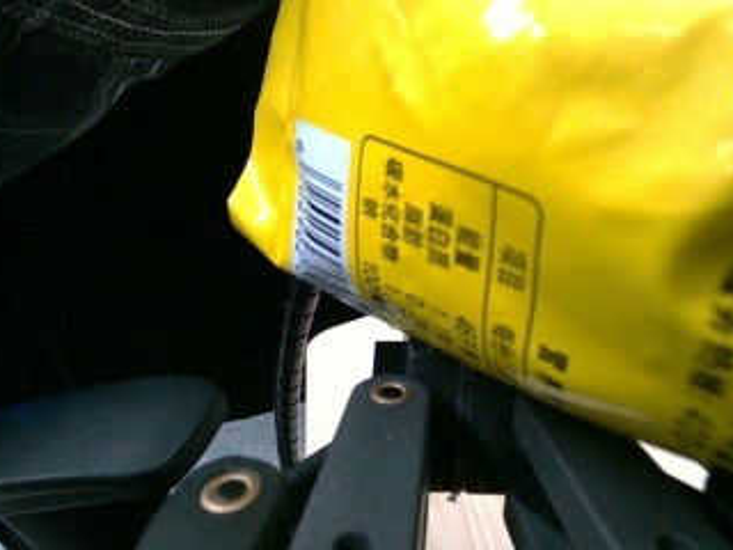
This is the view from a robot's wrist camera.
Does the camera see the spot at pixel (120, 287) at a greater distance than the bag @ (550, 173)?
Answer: Yes.
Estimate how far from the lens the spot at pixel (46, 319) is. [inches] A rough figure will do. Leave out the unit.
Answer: 31
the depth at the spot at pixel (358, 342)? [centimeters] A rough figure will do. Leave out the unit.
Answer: 41
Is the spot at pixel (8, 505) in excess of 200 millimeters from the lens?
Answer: Yes.
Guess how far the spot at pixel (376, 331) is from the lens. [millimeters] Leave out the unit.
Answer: 420
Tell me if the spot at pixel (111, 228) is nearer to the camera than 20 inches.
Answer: No.
